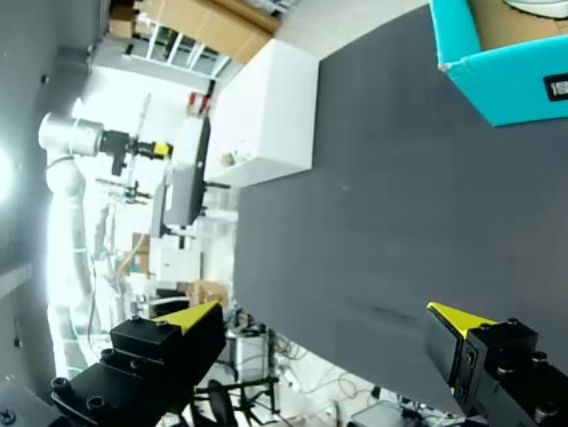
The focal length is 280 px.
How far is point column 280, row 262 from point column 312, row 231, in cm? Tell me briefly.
Around 14.4 cm, point to point.
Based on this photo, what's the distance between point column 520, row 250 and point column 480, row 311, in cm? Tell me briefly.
Around 9.4 cm, point to point.
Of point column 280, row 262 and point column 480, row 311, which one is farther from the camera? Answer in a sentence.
Point column 280, row 262 is the farther one.
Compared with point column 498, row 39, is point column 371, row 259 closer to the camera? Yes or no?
no
